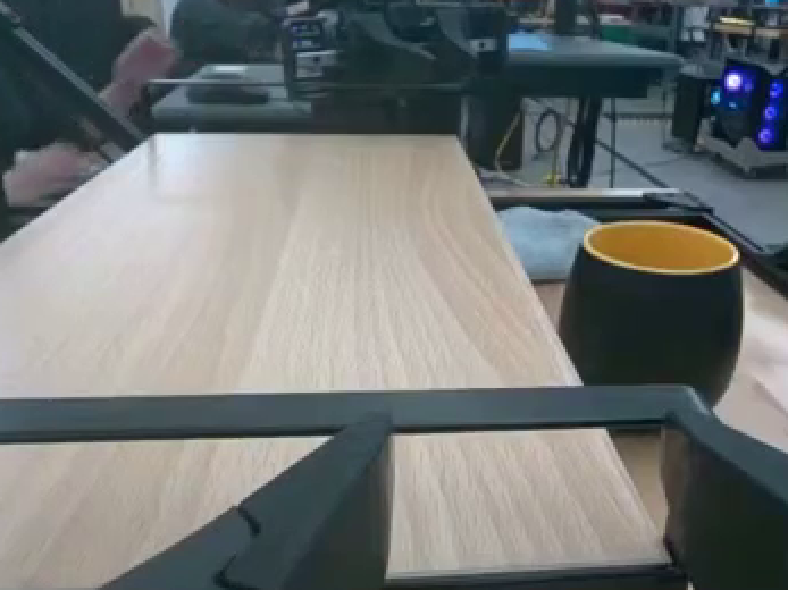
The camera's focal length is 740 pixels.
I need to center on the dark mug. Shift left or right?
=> right
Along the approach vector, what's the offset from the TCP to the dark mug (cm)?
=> roughly 26.8 cm
